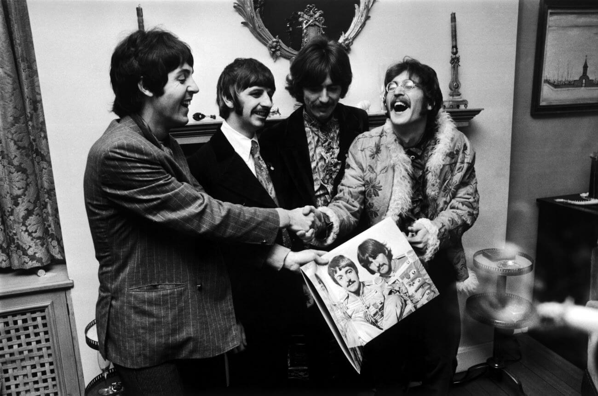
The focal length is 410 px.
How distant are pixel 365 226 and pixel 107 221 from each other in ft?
2.91

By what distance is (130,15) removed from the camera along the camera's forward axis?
1.53m

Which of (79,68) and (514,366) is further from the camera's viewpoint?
(514,366)

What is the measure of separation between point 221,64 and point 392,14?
819 mm

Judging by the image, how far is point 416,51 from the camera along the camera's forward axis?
1.92m

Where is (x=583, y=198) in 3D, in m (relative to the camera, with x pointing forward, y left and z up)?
(2.30, -1.61, 0.00)

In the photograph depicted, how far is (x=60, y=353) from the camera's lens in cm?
175

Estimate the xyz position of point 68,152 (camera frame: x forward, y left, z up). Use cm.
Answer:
(157, 89, 18)

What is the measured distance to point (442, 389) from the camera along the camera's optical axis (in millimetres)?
1422

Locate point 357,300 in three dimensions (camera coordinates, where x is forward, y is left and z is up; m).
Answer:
(1.13, -0.16, -0.29)

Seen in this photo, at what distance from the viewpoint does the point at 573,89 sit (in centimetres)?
231

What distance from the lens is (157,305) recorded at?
1.05 m

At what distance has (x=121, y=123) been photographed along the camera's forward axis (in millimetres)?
1049

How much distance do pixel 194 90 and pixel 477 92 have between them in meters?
1.50

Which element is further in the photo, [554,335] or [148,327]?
[554,335]

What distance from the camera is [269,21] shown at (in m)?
1.69

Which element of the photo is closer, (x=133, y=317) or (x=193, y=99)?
(x=133, y=317)

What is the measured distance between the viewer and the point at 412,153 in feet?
4.65

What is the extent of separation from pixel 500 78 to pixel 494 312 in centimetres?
115

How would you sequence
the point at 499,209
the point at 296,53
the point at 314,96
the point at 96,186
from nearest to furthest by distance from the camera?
the point at 96,186, the point at 314,96, the point at 296,53, the point at 499,209

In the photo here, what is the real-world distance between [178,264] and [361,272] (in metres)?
0.50

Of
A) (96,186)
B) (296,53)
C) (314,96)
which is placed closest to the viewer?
(96,186)

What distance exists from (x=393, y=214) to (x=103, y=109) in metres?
1.16
